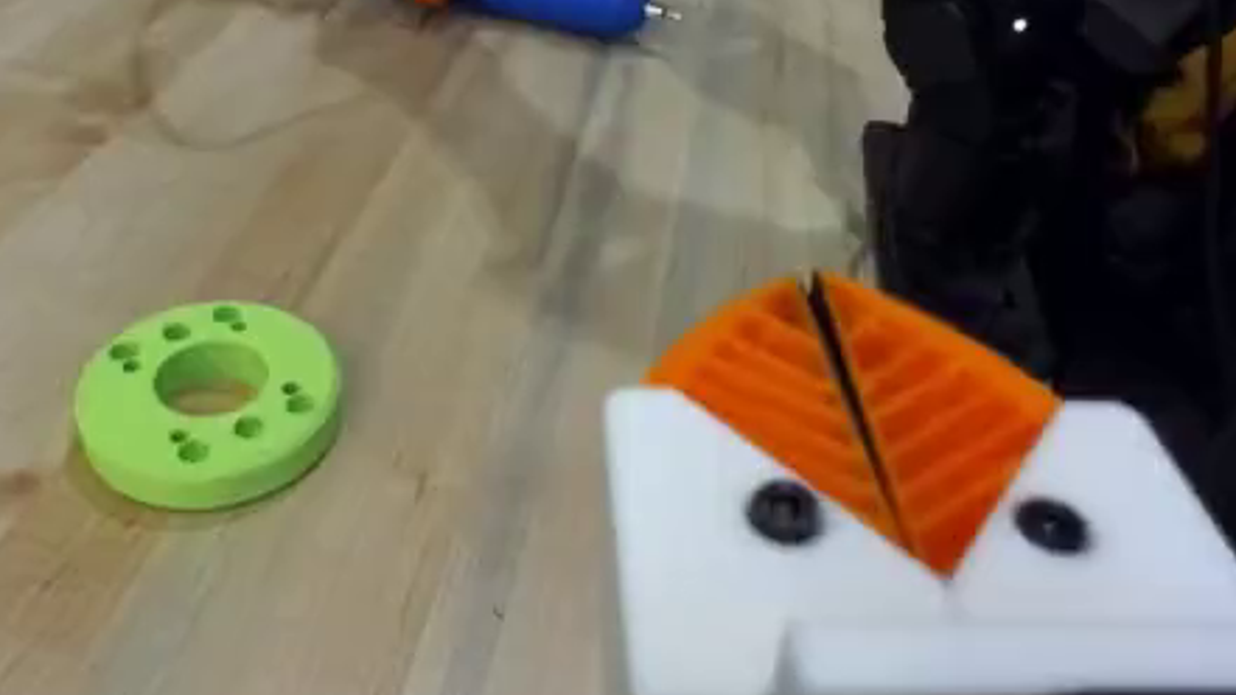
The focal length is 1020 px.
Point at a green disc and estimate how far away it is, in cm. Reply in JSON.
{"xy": [208, 393], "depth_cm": 37.4}
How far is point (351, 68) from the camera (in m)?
0.59
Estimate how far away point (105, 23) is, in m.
0.60
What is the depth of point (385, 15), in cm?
65.1
